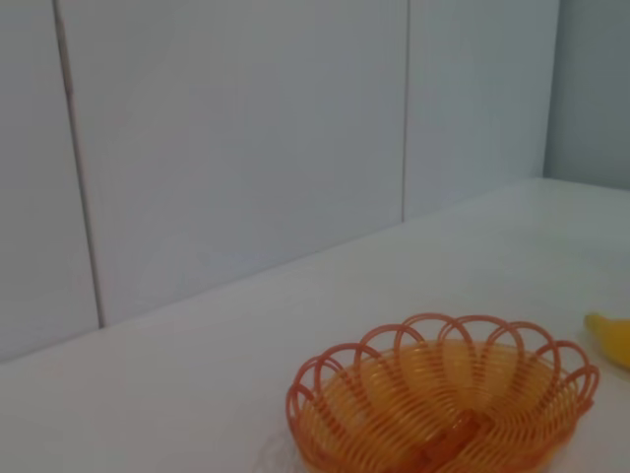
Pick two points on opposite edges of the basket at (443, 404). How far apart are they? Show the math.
Real span ≈ 14.9 cm
Opposite edges: (287, 393), (595, 393)
Apparent span = 595 - 287 = 308 px
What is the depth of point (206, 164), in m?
0.50
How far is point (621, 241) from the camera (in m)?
0.65
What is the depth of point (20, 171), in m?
0.40
